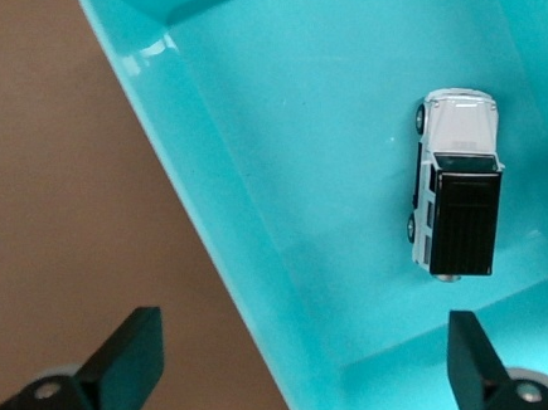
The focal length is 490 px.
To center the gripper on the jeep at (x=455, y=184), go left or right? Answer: right
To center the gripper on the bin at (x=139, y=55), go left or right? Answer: left
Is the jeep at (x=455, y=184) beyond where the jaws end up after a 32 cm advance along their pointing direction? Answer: no
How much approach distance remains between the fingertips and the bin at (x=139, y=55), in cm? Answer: roughly 12.6 cm
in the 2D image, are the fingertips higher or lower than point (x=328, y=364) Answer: higher
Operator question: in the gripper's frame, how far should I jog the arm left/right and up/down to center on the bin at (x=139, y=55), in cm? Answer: 10.3 cm to the left / 9.6 cm up
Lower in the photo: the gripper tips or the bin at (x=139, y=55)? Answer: the gripper tips
